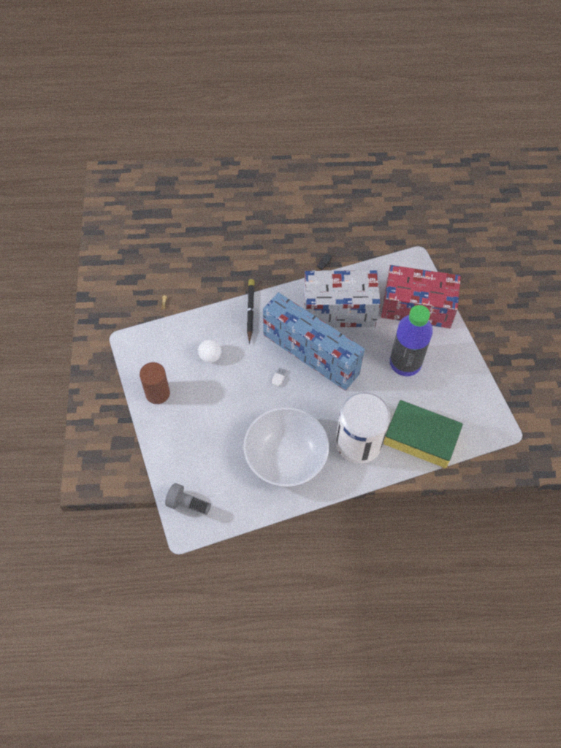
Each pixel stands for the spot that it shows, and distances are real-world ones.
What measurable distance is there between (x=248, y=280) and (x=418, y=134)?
1.261 m

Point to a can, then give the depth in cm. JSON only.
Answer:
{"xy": [361, 427], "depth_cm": 122.3}

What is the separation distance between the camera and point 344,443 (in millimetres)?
1270

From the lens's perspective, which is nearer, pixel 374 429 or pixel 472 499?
pixel 374 429

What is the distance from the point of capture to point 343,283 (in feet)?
4.556

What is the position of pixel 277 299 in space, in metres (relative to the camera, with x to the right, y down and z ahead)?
(-0.004, -0.120, 1.355)

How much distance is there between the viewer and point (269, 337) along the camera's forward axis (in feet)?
4.630

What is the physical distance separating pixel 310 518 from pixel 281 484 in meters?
0.702

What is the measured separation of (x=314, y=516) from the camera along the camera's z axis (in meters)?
1.938

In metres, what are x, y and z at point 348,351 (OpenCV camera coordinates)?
(0.107, -0.035, 1.311)

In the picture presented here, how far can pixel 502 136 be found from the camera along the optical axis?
8.194 feet

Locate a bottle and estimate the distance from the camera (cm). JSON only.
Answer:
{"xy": [411, 342], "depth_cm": 129.4}

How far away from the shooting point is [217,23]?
2719 mm

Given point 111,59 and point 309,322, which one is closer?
point 309,322

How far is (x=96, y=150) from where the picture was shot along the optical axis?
2458mm

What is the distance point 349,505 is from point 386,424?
0.760m

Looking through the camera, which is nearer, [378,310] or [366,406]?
[366,406]

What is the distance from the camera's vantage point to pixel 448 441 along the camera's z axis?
1.295m

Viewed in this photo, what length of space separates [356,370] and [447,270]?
0.935 feet
